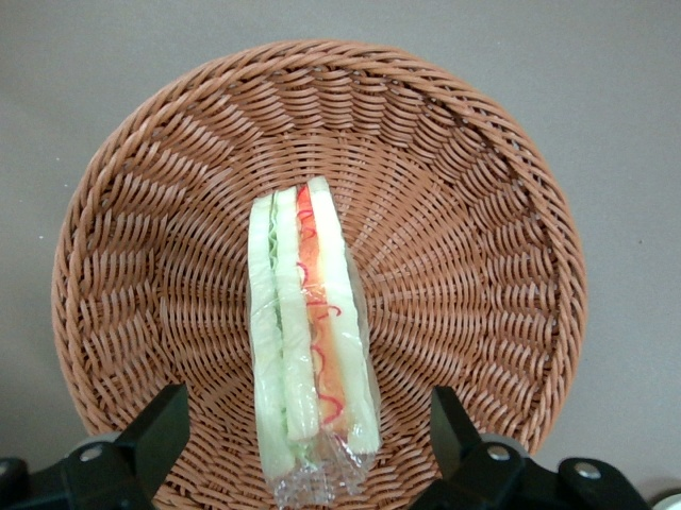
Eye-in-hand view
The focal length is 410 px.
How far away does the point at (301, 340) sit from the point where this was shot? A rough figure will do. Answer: 18 cm.
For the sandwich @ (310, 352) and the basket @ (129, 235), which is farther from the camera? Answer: The basket.
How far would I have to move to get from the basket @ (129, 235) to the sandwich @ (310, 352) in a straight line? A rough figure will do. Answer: 14 cm.
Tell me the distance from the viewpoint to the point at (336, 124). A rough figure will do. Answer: 25 cm.
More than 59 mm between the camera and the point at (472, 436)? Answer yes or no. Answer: Yes.
